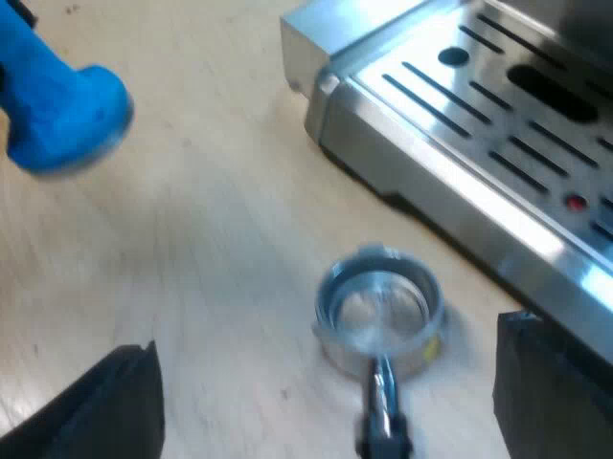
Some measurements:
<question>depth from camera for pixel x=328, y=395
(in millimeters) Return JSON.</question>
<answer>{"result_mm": 289}</answer>
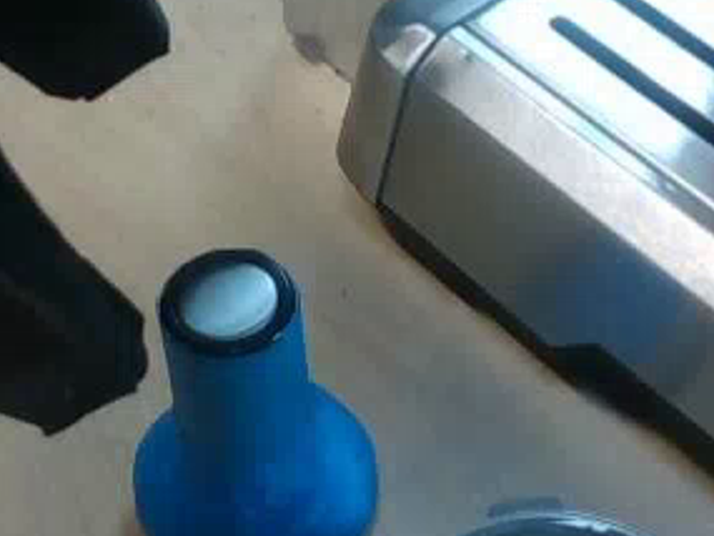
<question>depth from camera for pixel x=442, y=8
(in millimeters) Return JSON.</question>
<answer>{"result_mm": 336}</answer>
